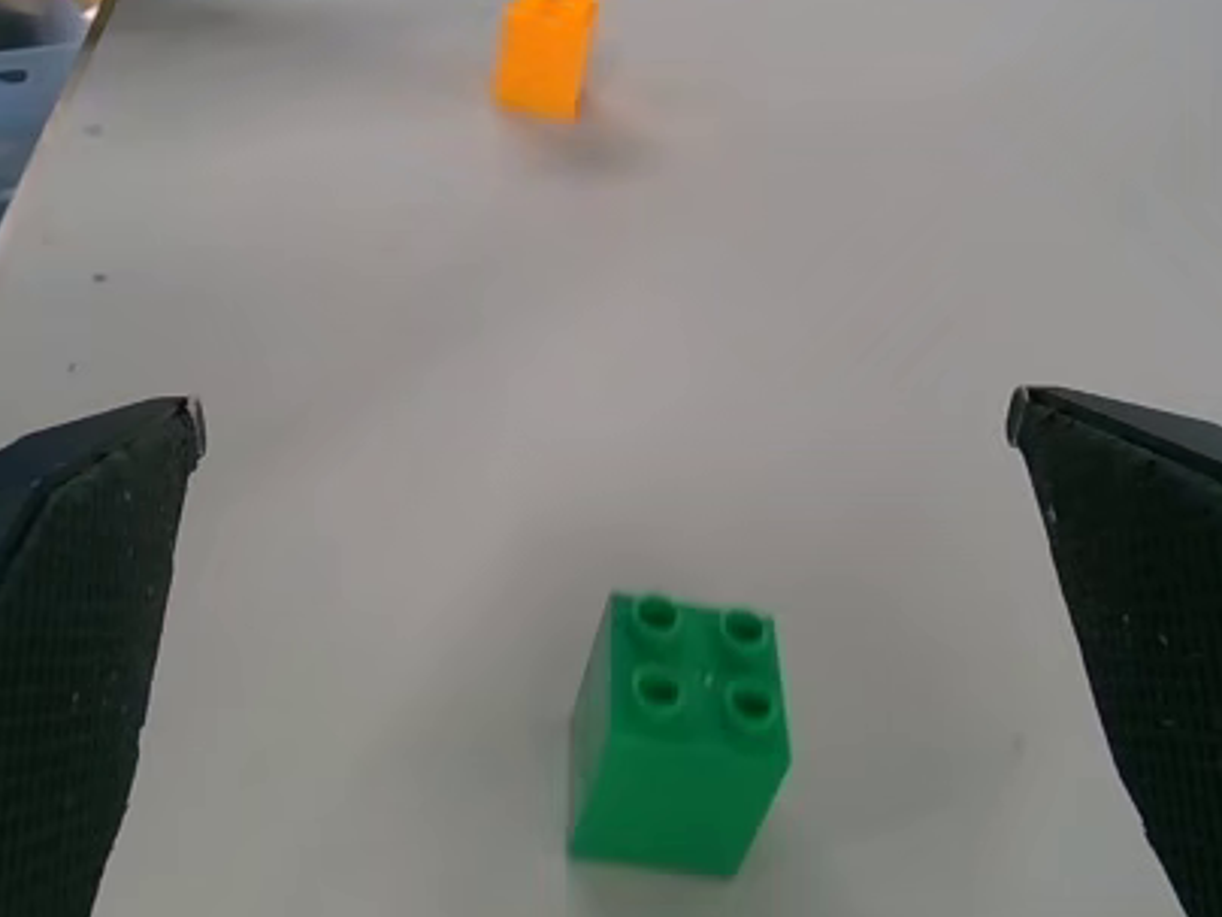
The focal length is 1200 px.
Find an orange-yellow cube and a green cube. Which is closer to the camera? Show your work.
Orange-yellow cube: at (552, 22), depth ≈ 41.4 cm
Green cube: at (679, 742), depth ≈ 19.5 cm
Comparison: 19.5 < 41.4
Closer to the camera: green cube
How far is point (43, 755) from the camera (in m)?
0.069
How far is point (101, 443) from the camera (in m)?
0.085
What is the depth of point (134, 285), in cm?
33.7
